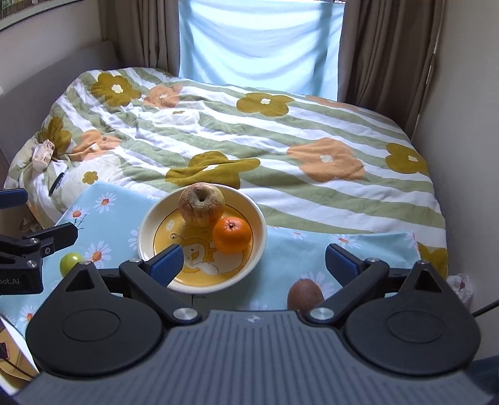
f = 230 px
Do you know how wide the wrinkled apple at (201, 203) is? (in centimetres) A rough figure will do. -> Maybe 7 centimetres.
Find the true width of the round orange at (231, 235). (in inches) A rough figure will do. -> My estimate is 2 inches.
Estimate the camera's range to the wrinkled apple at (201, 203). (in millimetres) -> 338 millimetres, roughly.
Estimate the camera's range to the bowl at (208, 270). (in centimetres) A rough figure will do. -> Roughly 32 centimetres.
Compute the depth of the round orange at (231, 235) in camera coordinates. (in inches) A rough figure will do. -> Looks like 13 inches.
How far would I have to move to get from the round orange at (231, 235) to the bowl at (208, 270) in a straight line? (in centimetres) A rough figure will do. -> Estimated: 6 centimetres.
